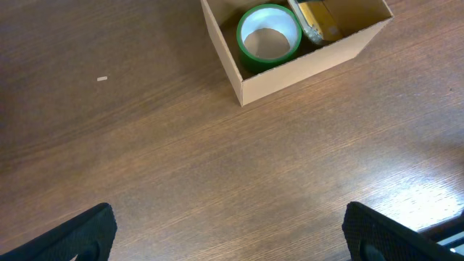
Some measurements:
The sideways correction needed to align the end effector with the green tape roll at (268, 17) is 5.2 centimeters right.
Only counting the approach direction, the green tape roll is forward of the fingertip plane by 31.4 centimeters.
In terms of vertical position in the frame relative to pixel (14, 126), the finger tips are further down.
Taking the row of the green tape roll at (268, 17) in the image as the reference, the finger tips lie below it.
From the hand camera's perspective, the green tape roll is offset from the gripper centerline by 7.1 centimeters up.
